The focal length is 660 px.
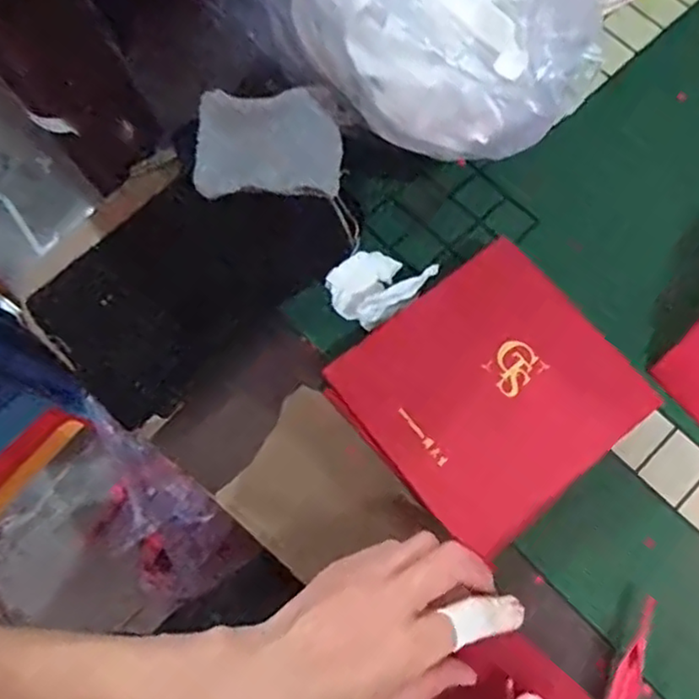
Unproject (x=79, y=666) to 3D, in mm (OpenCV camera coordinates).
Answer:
(-123, 149, 328)

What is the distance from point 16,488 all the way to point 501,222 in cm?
67.4

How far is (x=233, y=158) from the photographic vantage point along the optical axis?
0.381m

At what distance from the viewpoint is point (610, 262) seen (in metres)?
0.429

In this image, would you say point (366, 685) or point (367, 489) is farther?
point (367, 489)

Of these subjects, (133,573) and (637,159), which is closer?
(637,159)

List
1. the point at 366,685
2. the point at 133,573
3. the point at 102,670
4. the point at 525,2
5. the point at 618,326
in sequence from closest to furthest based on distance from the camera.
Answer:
the point at 366,685 → the point at 102,670 → the point at 525,2 → the point at 618,326 → the point at 133,573

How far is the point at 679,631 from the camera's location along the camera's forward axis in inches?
13.64

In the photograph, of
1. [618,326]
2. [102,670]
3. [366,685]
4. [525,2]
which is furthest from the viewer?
[618,326]

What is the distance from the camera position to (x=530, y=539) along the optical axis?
0.363 meters

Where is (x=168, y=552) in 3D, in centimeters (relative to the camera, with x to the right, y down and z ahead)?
(-20.3, 23.7, 80.0)

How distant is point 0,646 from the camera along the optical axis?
34.1cm

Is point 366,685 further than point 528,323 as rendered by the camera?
No

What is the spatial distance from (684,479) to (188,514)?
58.3 cm

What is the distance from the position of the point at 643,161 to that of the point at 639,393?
0.564ft

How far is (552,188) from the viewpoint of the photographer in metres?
0.435

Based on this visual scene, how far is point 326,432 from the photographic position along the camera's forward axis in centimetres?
41.0

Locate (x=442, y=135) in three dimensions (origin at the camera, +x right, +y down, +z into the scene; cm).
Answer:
(5.1, -11.1, 34.8)

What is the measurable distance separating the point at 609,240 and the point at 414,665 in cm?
29.5

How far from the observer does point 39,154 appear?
125.9 centimetres

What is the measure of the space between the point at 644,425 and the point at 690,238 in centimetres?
13.7

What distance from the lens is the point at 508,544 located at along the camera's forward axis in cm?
35.9
